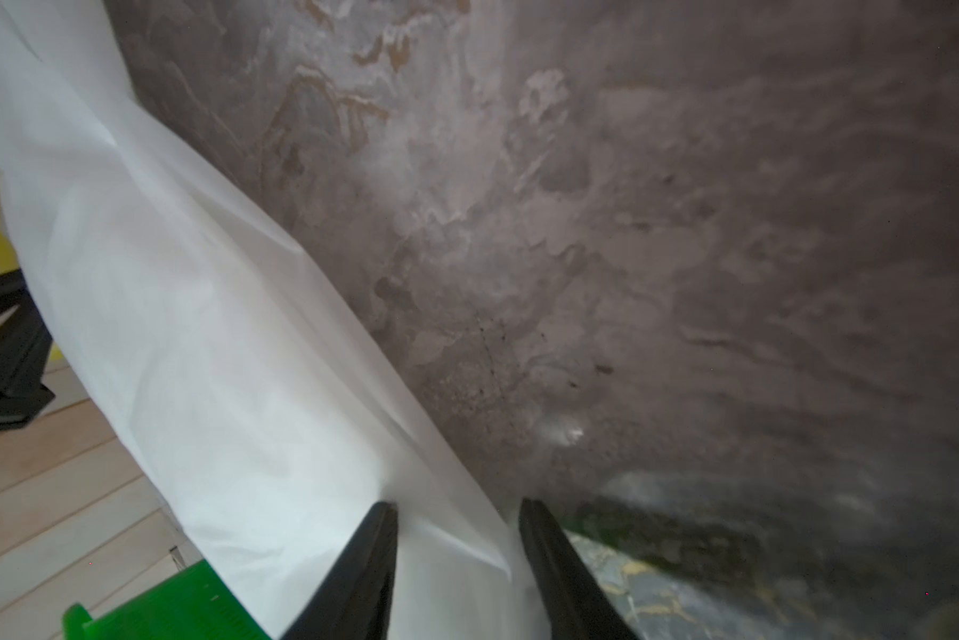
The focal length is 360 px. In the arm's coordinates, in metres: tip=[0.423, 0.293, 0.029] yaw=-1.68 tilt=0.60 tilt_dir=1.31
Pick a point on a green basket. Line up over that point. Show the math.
Green basket: at (163, 610)
Spot straight below the gripper: (495, 485)
Gap right in the image ≈ -0.240 m
Gap up in the image ≈ -0.202 m
Image right, in the arm's axes = (cos(yaw), sin(yaw)) = (cos(-1.68), sin(-1.68)) = (-0.109, -0.994)
Image up, in the arm's axes = (-sin(yaw), cos(yaw)) = (0.994, -0.109)
Move = gap right × image right + gap up × image up = -0.240 × (-0.109, -0.994) + (-0.202) × (0.994, -0.109) = (-0.175, 0.261) m
Goal = tip + move = (0.423, 0.293) + (-0.175, 0.261) = (0.248, 0.554) m
Distance to move = √((-0.175)² + 0.261²) = 0.314 m
Lined up before the move (within 0.02 m)? 0.314 ≥ 0.02, so no
